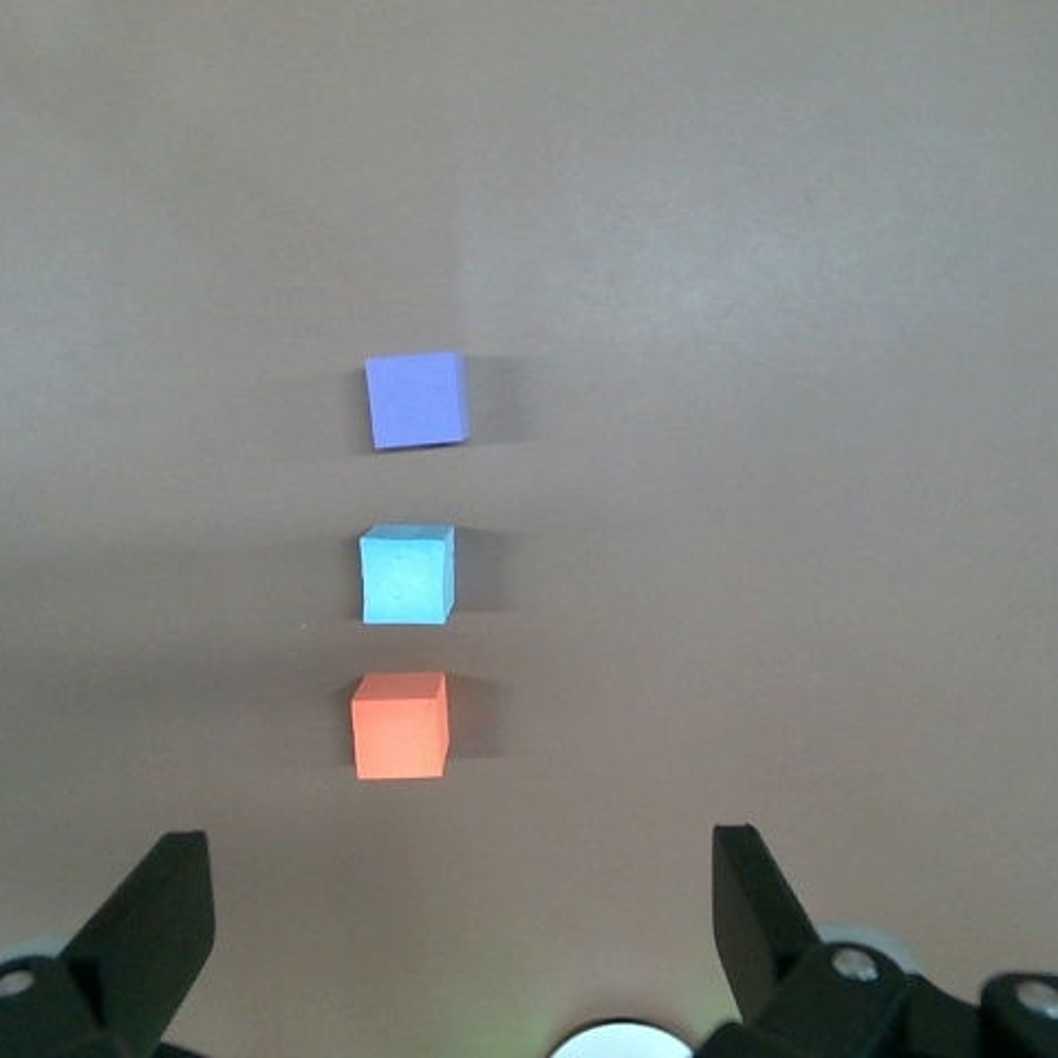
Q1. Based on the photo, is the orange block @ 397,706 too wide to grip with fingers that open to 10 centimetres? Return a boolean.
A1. False

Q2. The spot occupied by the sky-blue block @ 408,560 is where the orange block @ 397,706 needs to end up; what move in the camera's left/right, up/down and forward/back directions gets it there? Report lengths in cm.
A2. 1.0 right; 10.5 up; 1.8 back

